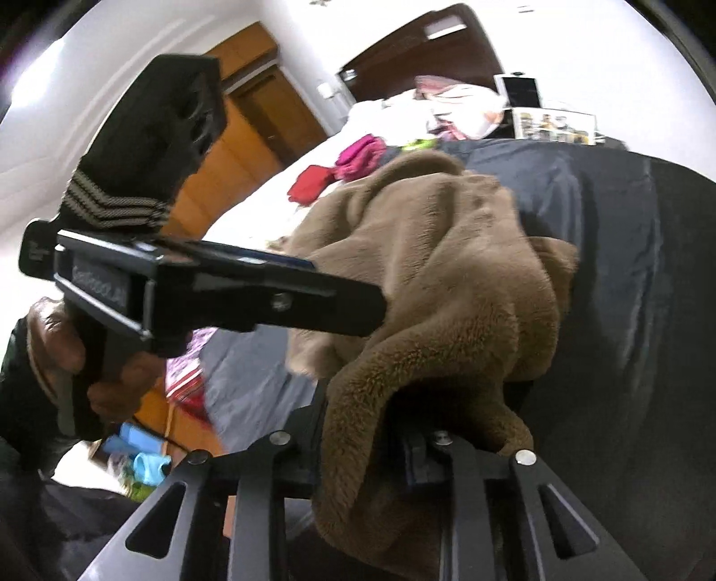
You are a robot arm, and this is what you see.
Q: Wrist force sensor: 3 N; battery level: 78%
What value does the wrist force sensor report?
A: 3 N
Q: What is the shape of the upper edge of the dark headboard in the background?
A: Curved, like an arch
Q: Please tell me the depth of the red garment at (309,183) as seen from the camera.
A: about 50.3 in
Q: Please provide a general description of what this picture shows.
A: The picture shows a bedroom in which black robotic grippers, one of them held by a person's hand, are positioned around a piece of fuzzy brown fabric, with a bed and assorted textiles behind it.
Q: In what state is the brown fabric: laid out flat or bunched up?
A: Bunched up
